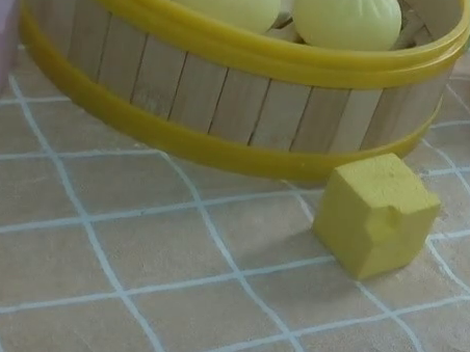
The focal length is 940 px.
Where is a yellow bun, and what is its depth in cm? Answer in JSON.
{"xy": [344, 7], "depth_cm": 45.6}
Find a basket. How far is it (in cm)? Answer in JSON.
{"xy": [257, 104], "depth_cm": 39.9}
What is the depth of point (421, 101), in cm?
44.2
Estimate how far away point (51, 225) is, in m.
0.351
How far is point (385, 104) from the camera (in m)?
0.423
